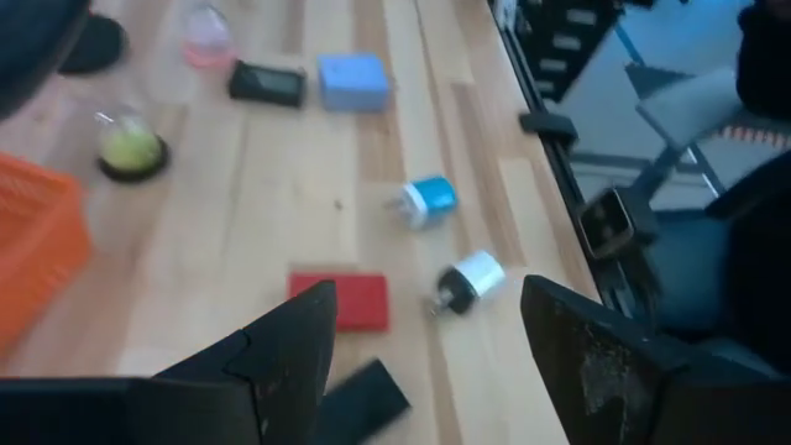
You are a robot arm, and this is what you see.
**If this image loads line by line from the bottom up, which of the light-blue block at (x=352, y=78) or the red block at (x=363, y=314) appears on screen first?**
The red block

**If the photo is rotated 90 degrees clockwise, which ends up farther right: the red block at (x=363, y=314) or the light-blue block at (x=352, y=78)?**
The light-blue block

